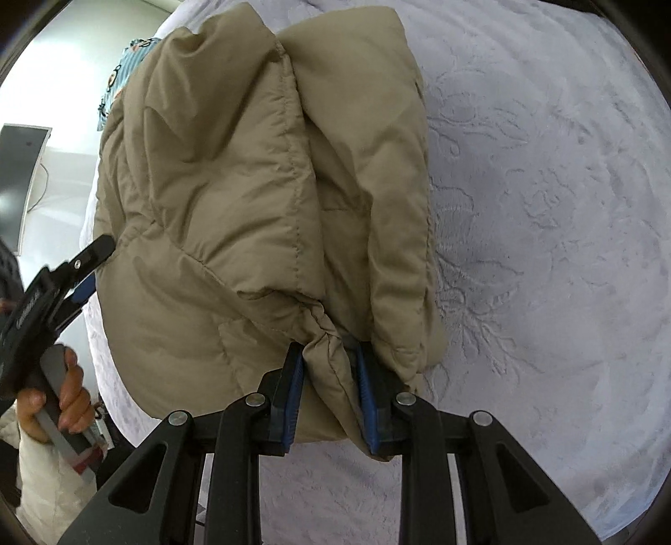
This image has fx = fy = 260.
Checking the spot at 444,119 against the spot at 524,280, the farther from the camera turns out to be the spot at 444,119.
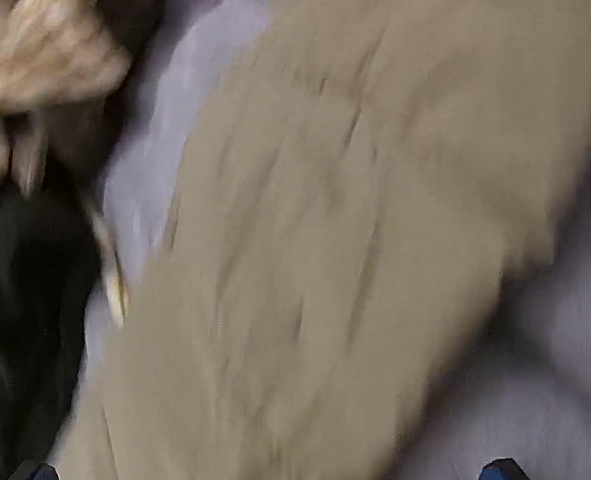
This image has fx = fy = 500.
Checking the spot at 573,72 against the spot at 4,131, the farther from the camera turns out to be the spot at 4,131.
